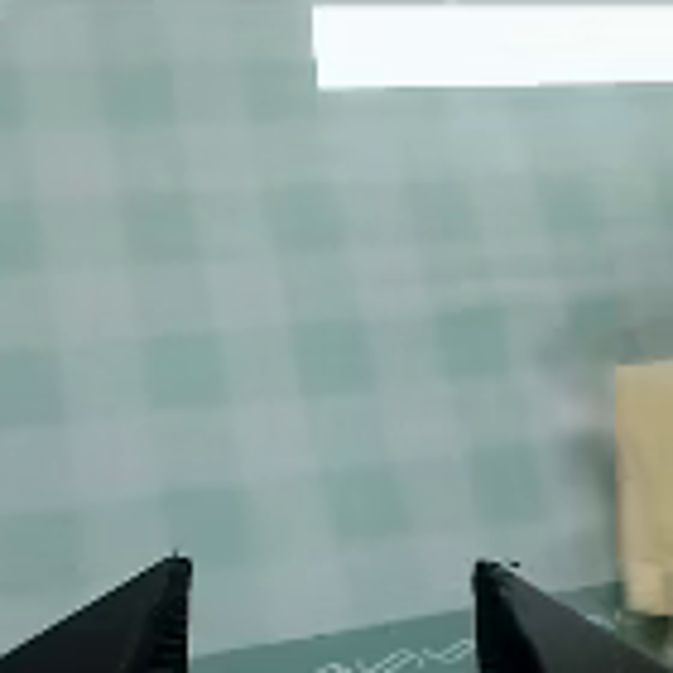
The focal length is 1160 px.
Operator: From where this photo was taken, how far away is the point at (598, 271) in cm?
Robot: ~65.4 cm
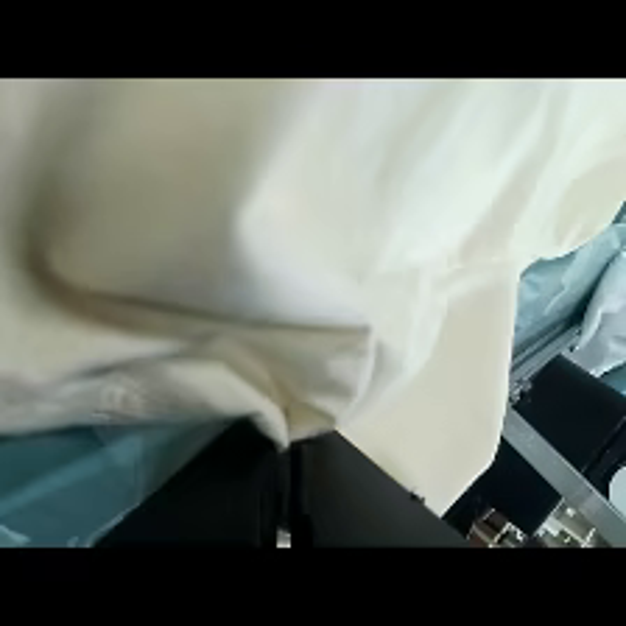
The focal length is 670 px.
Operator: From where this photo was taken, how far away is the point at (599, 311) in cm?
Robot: ~61.4 cm
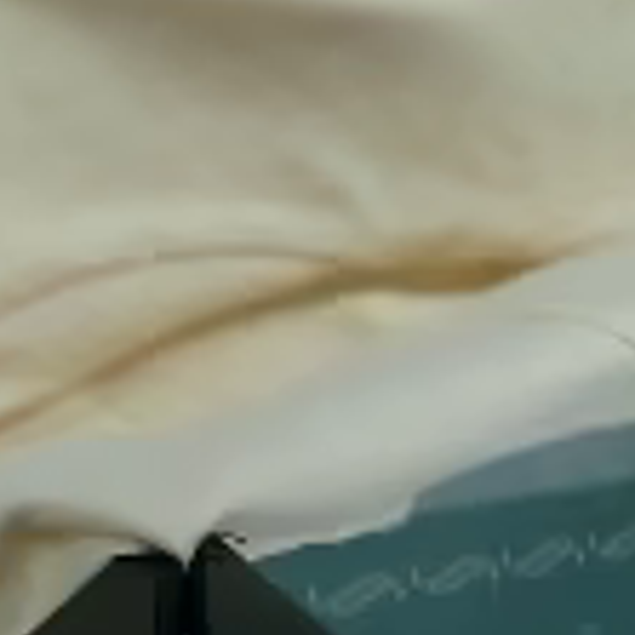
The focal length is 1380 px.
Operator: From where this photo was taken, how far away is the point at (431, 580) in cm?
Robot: ~39.2 cm
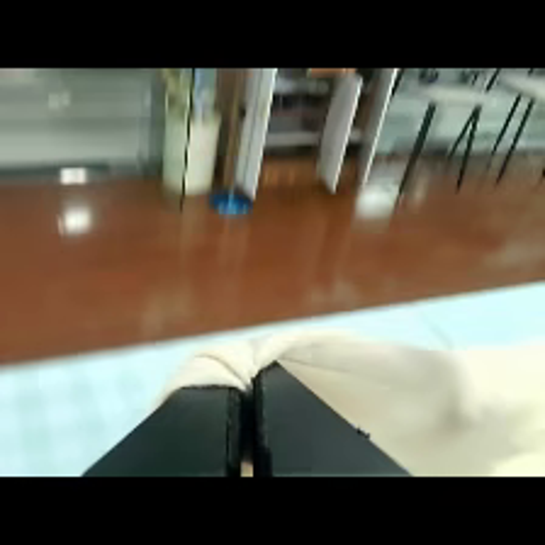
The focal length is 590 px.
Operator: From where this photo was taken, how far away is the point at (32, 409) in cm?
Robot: ~86.7 cm
